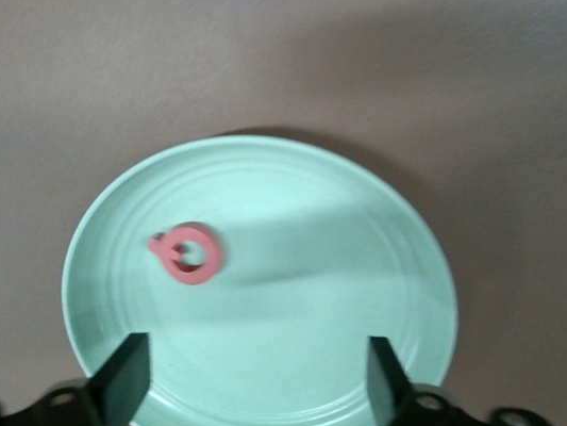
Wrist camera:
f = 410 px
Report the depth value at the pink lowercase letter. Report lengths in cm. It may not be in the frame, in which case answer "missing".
22.0 cm
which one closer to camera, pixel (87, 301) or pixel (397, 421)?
pixel (397, 421)
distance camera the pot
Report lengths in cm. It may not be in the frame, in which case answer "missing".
missing
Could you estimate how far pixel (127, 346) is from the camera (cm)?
14.0 cm
